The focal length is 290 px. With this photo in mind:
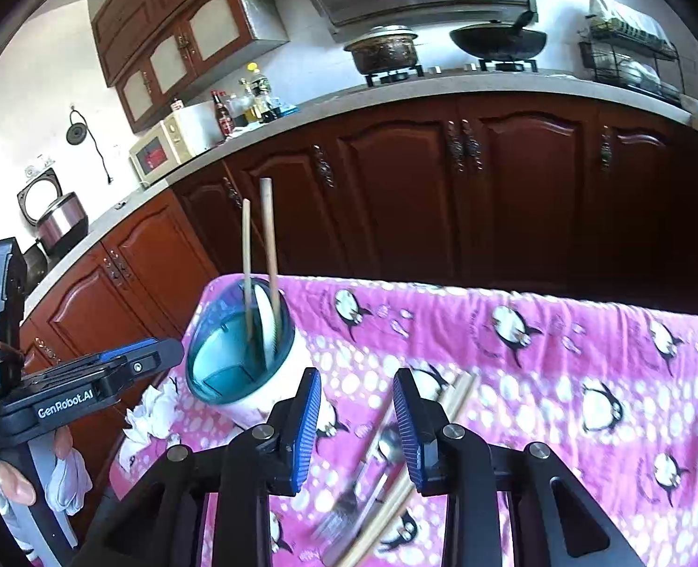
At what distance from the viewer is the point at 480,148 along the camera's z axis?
0.65m

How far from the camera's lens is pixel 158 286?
3.499 feet

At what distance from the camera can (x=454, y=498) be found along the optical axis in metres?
0.05

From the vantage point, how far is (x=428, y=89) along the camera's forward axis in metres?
0.58

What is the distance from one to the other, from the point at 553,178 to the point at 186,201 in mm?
1393

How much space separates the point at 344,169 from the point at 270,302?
0.69m

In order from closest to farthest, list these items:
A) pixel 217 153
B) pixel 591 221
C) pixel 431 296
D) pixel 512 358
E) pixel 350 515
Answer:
1. pixel 350 515
2. pixel 512 358
3. pixel 431 296
4. pixel 591 221
5. pixel 217 153

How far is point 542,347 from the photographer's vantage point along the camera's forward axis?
235 mm

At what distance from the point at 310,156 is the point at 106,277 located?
2.940 ft

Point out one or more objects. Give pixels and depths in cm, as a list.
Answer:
- fork [339, 518]: 19.4 cm
- metal spoon [388, 439]: 24.4 cm

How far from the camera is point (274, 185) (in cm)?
95.1

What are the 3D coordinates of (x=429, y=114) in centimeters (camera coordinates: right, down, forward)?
(20.7, -44.8, 64.5)

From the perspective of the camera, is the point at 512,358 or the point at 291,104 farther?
the point at 291,104

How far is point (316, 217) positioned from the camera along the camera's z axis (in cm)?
98.9

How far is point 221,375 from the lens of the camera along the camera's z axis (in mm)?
260

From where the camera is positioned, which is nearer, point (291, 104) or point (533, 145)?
point (533, 145)

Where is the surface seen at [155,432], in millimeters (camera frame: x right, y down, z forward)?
(-270, 199, 293)

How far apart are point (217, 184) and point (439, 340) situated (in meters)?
1.05
